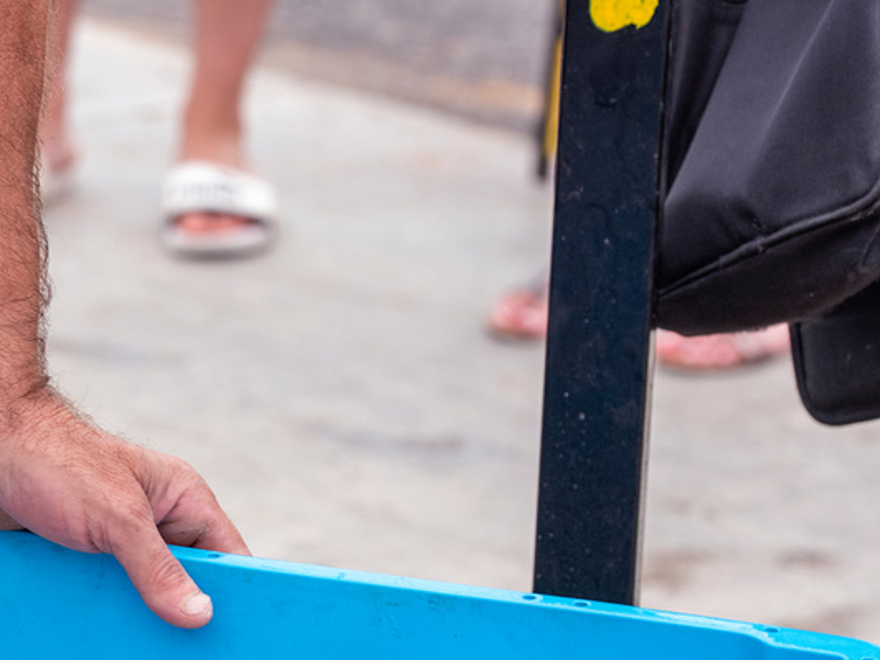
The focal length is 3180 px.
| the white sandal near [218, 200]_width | 0.09 m |
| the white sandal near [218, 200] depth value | 3.32 m |
